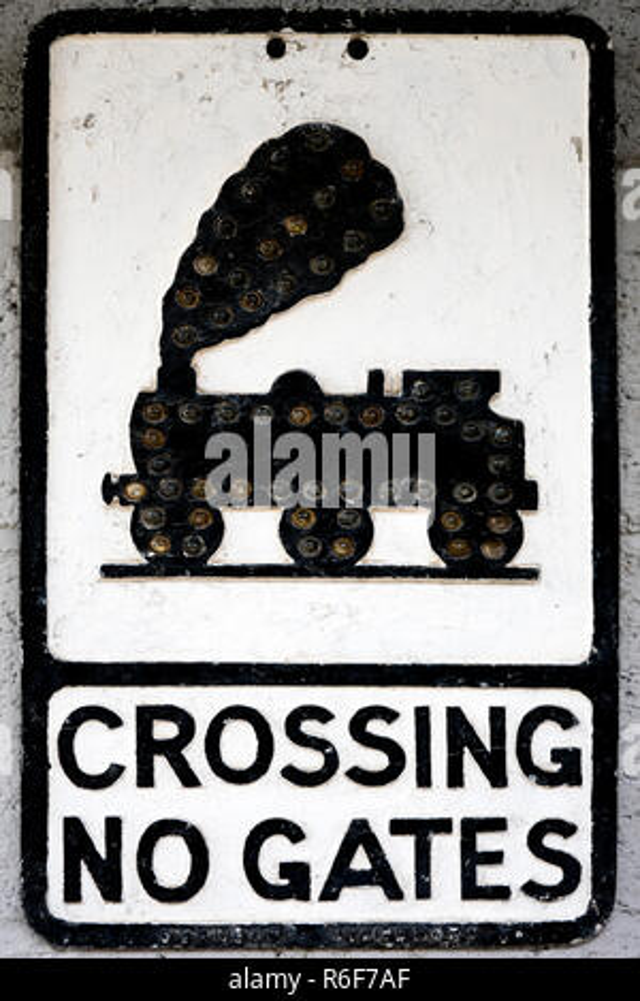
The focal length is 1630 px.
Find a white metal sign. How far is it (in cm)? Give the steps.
Position in the image: (312, 609)
Endpoints: (318, 20), (318, 942)
Size in pixels = 942 − 20 = 922 px
Real size ≈ 53.3 cm
Distance = focal length × real size / size in pixels = 1630 × 53.3 / 922 = 94.2 cm
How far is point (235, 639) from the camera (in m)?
0.94
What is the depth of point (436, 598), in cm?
94.3
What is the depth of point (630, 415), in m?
0.95
